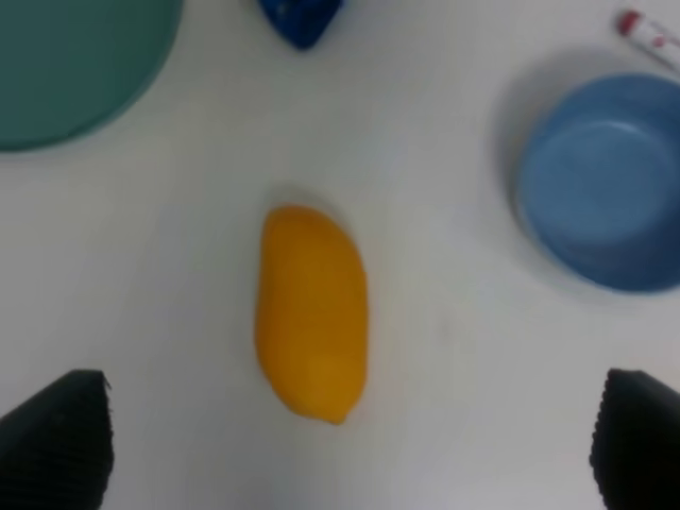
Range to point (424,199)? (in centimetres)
40.4 cm
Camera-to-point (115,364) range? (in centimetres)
40.6 cm
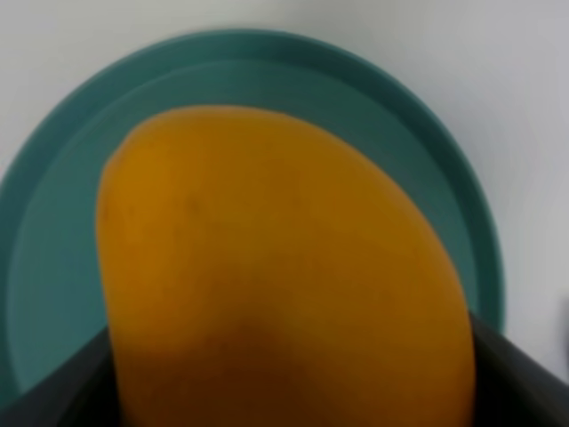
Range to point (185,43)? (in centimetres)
25.0 cm
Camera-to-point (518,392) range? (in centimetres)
8.7 cm
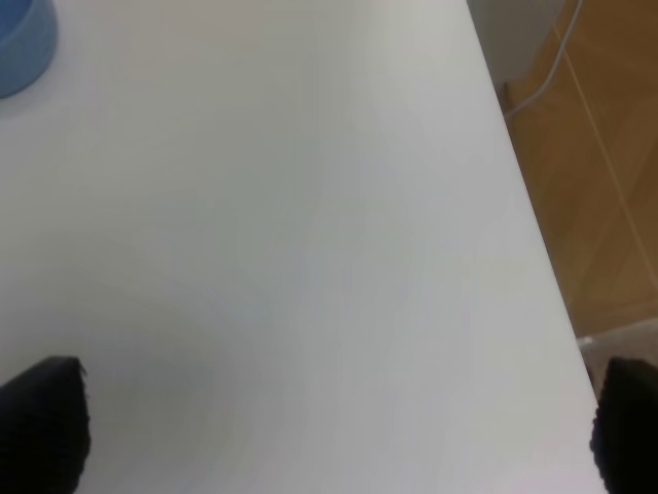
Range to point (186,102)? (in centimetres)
46.0 cm
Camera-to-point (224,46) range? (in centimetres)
47.7 cm
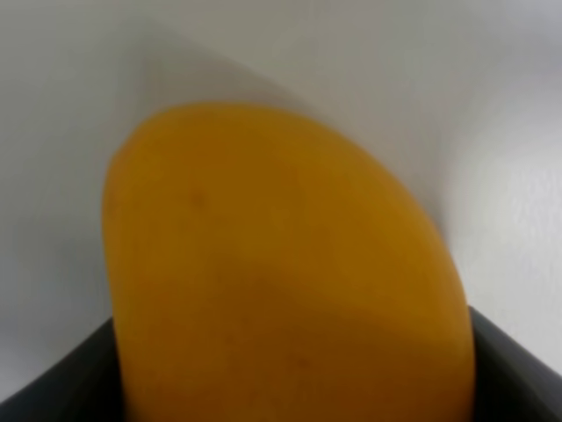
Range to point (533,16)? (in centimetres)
10.5 cm
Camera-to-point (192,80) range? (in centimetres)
10.8 cm
